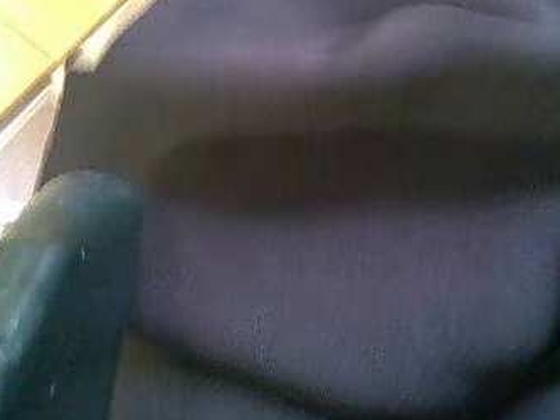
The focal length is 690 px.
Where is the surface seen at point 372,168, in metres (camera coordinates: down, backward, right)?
(-0.006, -0.100, 0.014)

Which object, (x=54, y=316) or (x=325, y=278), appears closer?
(x=54, y=316)

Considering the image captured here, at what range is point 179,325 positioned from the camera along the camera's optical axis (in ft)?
0.336

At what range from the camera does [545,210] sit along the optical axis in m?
0.098

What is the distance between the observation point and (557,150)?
0.095m

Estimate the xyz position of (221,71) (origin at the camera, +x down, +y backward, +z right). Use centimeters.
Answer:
(-2.1, -10.3, -0.9)

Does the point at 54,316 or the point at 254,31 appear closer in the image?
the point at 54,316

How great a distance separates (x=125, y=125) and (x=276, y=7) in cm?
3.1

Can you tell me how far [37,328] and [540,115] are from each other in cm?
6.9

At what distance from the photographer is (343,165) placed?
101 mm

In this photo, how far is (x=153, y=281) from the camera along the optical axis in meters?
0.104

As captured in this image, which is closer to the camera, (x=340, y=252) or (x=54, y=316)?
(x=54, y=316)

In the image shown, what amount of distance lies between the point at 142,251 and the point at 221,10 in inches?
1.66

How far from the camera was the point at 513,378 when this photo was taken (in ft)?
0.338

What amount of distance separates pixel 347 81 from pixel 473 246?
0.100ft

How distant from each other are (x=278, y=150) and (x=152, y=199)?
0.021 meters

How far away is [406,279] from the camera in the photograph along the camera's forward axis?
10.1 cm

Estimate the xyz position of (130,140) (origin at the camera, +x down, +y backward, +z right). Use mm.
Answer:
(-11, -108, -23)

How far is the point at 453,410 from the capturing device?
0.103 m

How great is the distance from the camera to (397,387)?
101 millimetres
